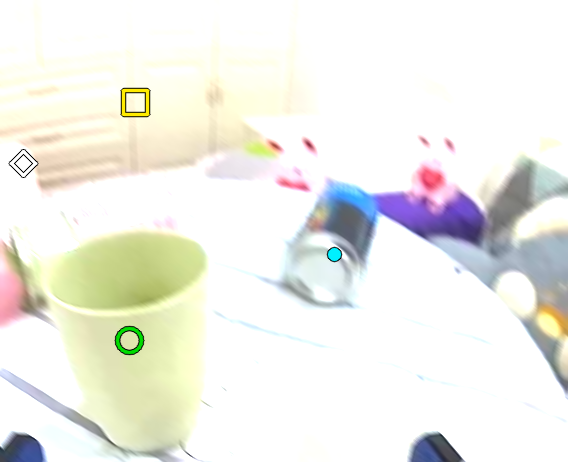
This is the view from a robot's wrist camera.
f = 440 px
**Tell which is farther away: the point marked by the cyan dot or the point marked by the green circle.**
The point marked by the cyan dot

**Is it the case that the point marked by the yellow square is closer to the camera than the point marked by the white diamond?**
No

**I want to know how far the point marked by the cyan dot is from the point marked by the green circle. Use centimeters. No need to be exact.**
About 19 cm

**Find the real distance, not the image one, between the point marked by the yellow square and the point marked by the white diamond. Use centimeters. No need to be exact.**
About 77 cm

